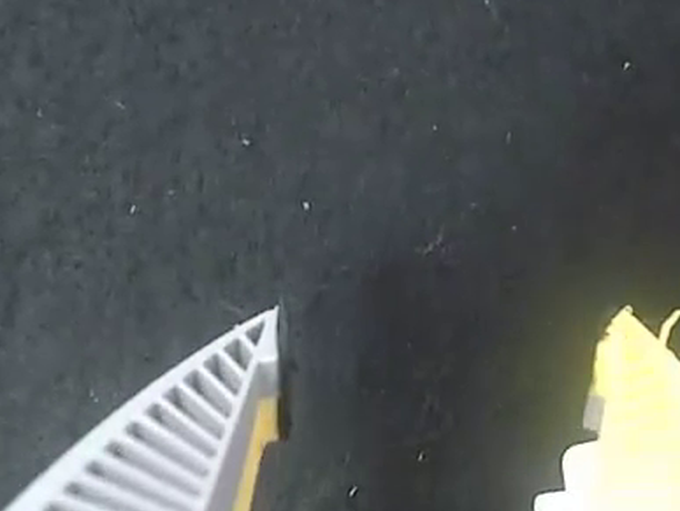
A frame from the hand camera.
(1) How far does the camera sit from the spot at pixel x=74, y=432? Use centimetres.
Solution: around 16 centimetres
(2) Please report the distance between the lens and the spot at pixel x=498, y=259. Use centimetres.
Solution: around 18 centimetres
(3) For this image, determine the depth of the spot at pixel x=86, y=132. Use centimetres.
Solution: around 18 centimetres
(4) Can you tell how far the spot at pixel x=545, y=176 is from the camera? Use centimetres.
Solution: around 18 centimetres
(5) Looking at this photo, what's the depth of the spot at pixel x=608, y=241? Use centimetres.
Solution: around 18 centimetres
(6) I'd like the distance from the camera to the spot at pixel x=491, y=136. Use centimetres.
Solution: around 18 centimetres
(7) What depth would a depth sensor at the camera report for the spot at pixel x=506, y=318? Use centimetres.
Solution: around 17 centimetres
